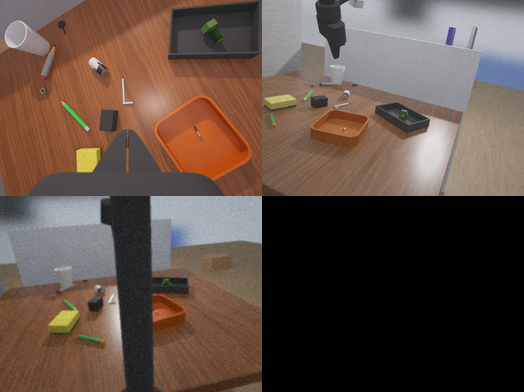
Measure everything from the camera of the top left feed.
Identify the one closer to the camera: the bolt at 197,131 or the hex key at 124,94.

The bolt

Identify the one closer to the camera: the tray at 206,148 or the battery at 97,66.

The tray

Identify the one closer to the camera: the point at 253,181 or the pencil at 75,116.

The point at 253,181

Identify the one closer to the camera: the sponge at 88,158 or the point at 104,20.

The sponge at 88,158

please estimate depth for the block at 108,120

34.7 cm

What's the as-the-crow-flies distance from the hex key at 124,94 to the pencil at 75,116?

15.0 cm

